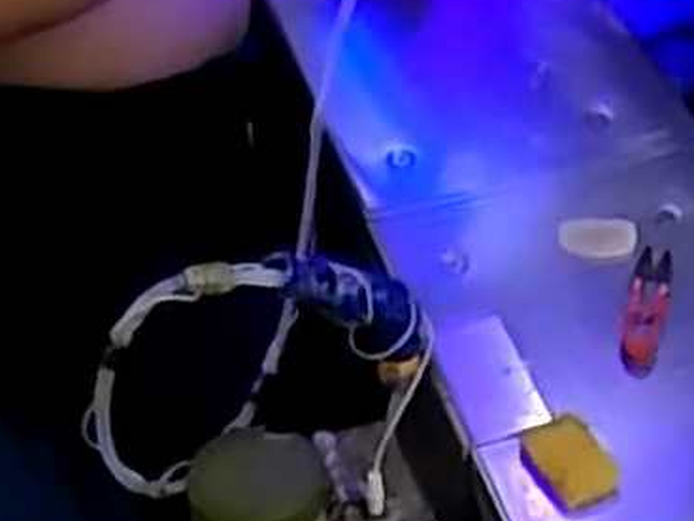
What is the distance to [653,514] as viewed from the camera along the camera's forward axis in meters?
0.664

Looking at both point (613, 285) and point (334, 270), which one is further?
point (613, 285)

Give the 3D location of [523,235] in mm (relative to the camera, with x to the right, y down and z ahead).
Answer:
(108, -16, 830)

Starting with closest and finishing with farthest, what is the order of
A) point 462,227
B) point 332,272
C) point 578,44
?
point 332,272
point 462,227
point 578,44

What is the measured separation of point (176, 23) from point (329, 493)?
40.6cm

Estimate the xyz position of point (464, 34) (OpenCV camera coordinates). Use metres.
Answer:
(0.086, -0.163, 0.997)

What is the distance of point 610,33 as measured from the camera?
1.019 m

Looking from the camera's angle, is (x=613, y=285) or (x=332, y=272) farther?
(x=613, y=285)

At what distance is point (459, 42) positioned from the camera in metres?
0.995

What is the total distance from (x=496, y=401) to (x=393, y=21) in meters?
0.372

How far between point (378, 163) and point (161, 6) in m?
0.196

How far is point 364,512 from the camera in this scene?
74.4 centimetres

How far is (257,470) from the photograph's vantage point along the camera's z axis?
757 millimetres

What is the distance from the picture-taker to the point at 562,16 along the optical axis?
1033 millimetres

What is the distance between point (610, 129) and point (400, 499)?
1.029ft

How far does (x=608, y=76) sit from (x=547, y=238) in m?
0.194

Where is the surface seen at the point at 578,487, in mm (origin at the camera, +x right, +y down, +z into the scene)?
(117, 115, 675)

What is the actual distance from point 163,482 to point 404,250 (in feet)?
0.673

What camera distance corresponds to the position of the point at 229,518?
74.3 cm

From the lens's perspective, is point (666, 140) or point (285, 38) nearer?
point (666, 140)

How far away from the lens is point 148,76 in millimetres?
1030

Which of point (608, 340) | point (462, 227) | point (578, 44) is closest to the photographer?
point (608, 340)

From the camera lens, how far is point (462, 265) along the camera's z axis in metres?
0.817
